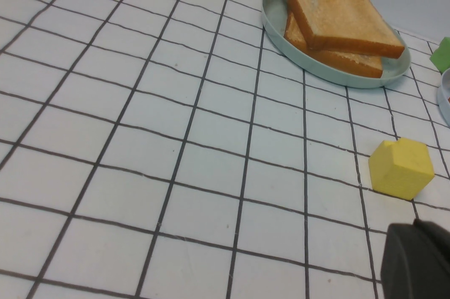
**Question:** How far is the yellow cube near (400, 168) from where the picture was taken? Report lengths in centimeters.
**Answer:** 28.7

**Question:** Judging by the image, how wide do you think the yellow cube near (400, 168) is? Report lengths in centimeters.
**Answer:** 5.3

